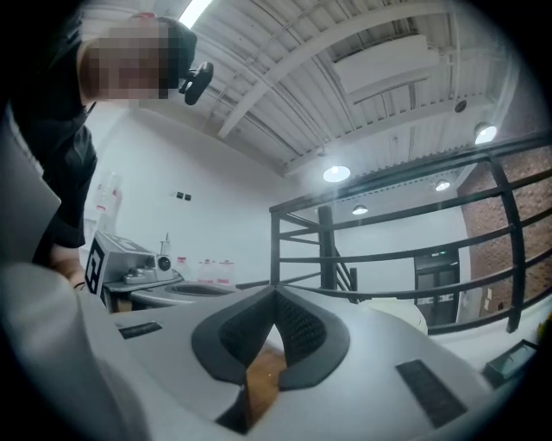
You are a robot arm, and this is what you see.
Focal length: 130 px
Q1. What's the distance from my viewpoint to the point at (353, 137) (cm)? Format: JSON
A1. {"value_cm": 246.9}

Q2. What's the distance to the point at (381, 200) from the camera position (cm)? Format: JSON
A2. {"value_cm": 466.8}

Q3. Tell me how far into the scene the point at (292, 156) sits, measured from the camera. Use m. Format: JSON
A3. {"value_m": 3.470}

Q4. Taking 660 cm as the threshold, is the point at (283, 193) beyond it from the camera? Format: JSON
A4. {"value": false}

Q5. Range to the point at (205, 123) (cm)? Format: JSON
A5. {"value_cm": 221.7}

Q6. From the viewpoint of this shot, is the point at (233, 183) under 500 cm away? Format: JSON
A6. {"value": true}

